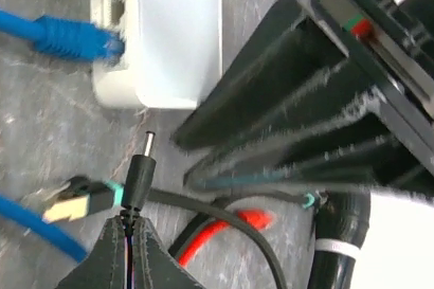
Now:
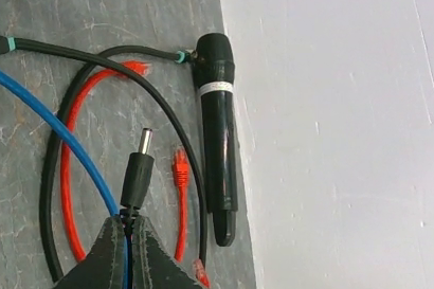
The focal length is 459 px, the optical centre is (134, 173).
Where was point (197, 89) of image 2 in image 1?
[314, 239]
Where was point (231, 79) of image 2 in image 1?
[360, 242]
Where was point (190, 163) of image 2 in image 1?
out of view
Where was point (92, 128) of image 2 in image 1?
out of view
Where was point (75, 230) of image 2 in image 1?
out of view
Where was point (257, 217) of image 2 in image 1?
out of view
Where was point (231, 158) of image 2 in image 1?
out of view
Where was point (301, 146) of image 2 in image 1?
out of view
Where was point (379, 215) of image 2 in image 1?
out of view
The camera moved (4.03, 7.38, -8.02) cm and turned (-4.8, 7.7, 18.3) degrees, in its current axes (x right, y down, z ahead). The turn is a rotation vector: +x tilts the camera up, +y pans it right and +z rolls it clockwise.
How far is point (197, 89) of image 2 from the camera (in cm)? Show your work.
Match in image 1: (314, 239)
Lens distortion: small
With the camera's turn undone = (314, 239) rotated by (4.8, -7.7, -18.3) degrees = (251, 151)
Shift in y = 151 - 89 = 62 px
Pixels from centre = 151 - 173 = -22 px
Depth = (focal length * move down - pixels from centre * move ahead) / shift = (459 * 7.38 - (-22) * (-8.02)) / 62 = (3387.42 - 176.44) / 62 = 3210.98 / 62 = 51.8 cm
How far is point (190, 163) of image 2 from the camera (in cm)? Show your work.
Match in image 1: out of view, so can't triangulate
Estimated depth ≈ 44.6 cm
